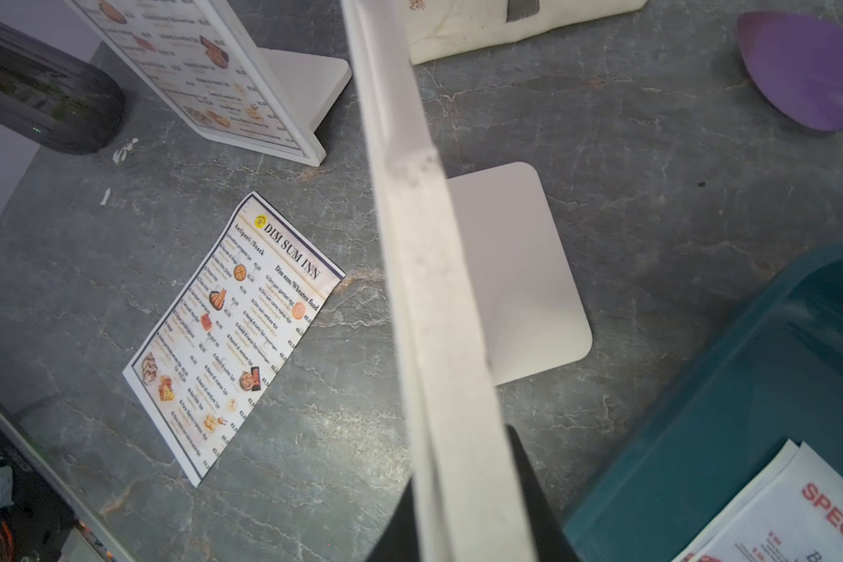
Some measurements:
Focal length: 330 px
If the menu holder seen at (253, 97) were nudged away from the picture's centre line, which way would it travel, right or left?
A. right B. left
B.
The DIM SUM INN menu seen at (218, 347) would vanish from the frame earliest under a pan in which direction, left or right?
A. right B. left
A.
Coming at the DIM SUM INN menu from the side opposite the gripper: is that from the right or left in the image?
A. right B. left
B.
